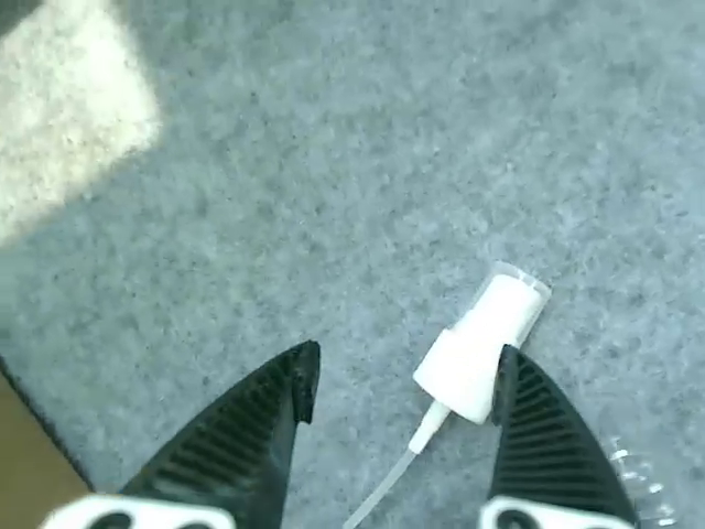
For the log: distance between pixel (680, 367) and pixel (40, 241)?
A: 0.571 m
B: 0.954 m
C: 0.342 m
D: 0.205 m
D
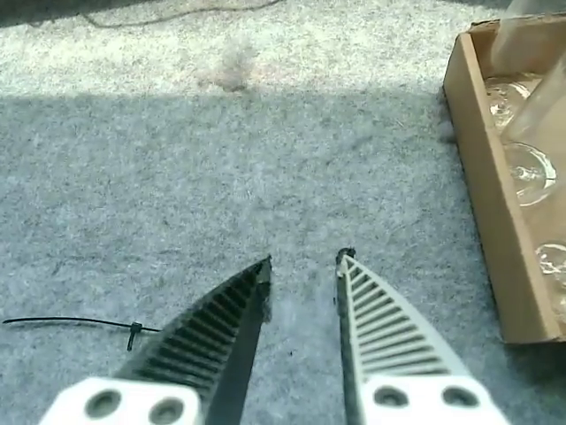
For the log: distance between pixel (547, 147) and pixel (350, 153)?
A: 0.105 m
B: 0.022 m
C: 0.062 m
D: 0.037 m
A
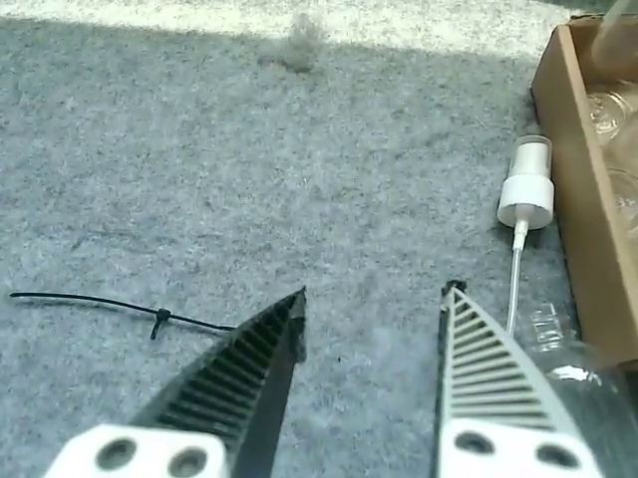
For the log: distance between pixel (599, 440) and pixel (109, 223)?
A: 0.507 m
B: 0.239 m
B
